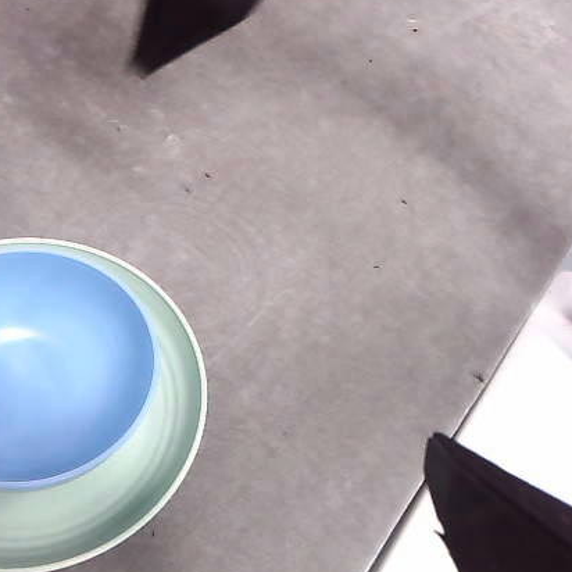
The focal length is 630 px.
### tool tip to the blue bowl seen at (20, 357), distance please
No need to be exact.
27 cm

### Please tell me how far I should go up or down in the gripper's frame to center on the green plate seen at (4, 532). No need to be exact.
down: 15 cm

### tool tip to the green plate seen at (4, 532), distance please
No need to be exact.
23 cm

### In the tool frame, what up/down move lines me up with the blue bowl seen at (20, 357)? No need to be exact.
down: 9 cm

